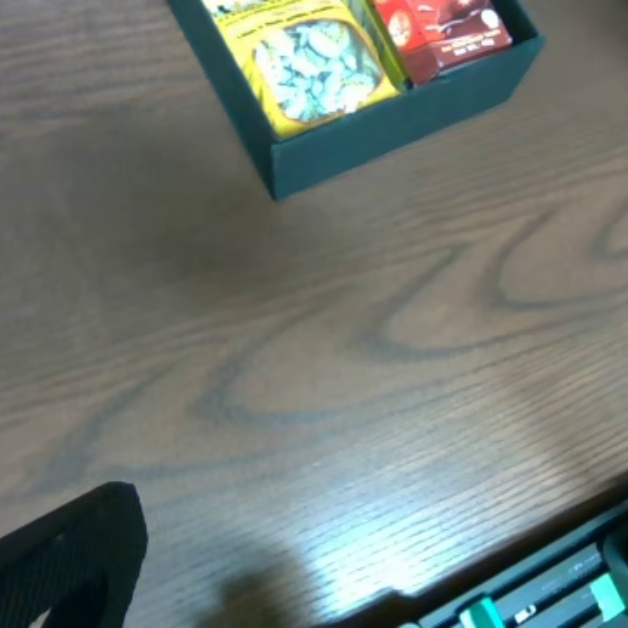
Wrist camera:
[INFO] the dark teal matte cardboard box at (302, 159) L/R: Left.
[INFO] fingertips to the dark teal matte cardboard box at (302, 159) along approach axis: 29.6 cm.
